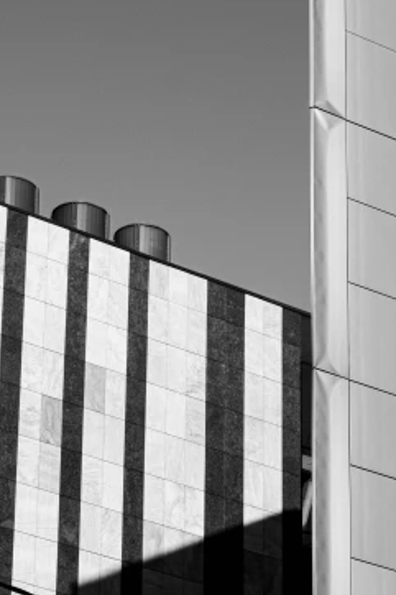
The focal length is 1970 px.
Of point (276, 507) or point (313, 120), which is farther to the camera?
point (276, 507)

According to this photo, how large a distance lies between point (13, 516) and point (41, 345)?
426cm

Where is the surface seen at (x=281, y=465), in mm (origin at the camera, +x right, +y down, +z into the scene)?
(2100, 4220, 49245)

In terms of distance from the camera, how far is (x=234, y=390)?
48873mm

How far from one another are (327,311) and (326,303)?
99 mm

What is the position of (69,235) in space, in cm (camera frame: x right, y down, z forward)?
(-308, -148, 4725)

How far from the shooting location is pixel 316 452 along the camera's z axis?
21334mm

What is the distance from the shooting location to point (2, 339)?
44.4 m

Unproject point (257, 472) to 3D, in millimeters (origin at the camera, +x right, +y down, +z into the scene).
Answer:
(1462, 4324, 48554)

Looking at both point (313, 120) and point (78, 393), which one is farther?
point (78, 393)

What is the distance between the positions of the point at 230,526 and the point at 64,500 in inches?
192

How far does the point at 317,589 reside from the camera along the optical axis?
20.9 meters

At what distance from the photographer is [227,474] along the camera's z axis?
158ft

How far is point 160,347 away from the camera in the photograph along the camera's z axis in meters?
47.9

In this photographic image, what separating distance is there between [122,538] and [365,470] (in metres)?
24.4

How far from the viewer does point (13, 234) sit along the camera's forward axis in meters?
45.8

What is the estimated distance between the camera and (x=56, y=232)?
46967 mm

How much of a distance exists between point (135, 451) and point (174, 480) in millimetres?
1300

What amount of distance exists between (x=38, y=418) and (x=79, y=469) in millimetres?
1569

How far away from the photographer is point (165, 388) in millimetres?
47682

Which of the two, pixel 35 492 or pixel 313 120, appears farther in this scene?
pixel 35 492
